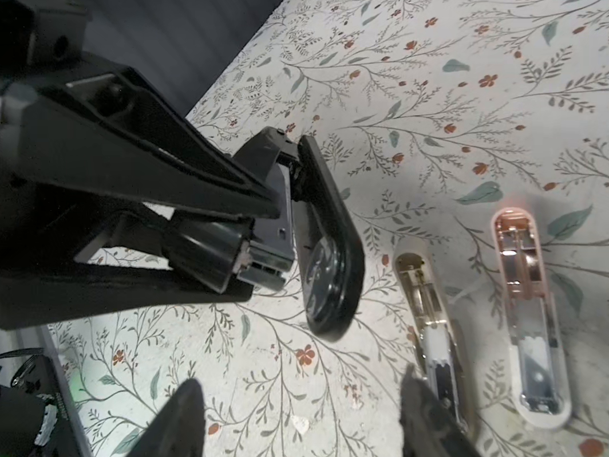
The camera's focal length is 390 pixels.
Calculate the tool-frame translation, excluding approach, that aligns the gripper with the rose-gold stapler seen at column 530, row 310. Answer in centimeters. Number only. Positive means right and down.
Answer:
[13.0, 7.1]
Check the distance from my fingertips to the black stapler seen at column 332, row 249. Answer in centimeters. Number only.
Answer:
5.3
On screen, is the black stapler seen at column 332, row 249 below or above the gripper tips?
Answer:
above
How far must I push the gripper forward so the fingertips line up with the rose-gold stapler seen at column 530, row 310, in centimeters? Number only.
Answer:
10.0
